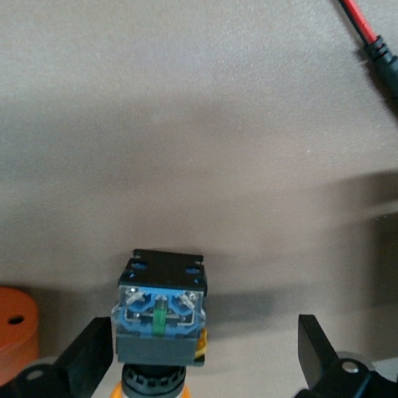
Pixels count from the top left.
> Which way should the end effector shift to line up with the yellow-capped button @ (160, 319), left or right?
Left
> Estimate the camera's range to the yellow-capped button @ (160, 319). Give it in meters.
Roughly 0.128 meters
